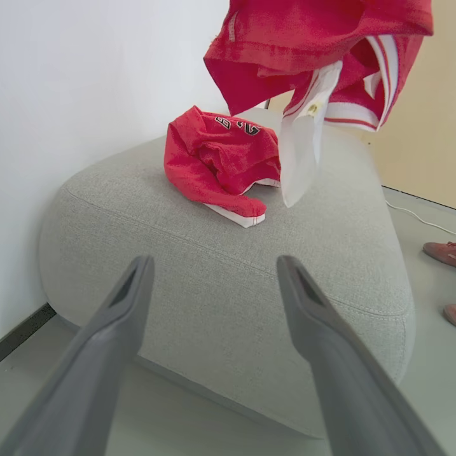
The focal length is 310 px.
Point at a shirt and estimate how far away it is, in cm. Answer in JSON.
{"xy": [215, 152], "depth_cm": 40.9}
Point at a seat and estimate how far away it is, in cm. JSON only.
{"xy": [229, 274], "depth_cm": 38.3}
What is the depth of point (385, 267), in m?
0.411
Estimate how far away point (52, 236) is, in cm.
44.8
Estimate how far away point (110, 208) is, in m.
0.418
